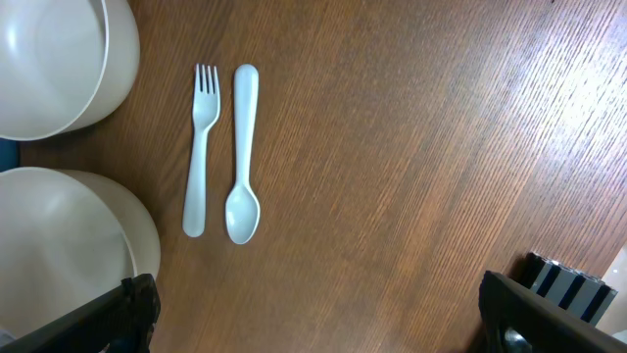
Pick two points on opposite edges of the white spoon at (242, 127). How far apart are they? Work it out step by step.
True size ≈ 16.2 cm
Endpoints: (242, 65), (242, 243)
Size in pixels = 243 − 65 = 178 px
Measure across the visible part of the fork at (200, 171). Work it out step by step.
True size ≈ 16.0 cm
Endpoints: (195, 237), (209, 67)
Size in pixels = √((209 − 195)² + (237 − 67)²) = 171 px
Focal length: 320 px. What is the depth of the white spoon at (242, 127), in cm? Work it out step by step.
Distance from the camera = focal length × true size / size in pixels = 320 × 16.2 / 178 = 29.1 cm
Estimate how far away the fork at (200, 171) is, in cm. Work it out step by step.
Distance from the camera = focal length × true size / size in pixels = 320 × 16.0 / 171 = 29.9 cm
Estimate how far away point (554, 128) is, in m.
0.258
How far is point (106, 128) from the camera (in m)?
0.311
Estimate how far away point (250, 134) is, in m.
0.284
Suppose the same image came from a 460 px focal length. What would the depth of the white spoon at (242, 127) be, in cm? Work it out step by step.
Distance from the camera = focal length × true size / size in pixels = 460 × 16.2 / 178 = 41.9 cm
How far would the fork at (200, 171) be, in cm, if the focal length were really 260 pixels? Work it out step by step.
Distance from the camera = focal length × true size / size in pixels = 260 × 16.0 / 171 = 24.3 cm
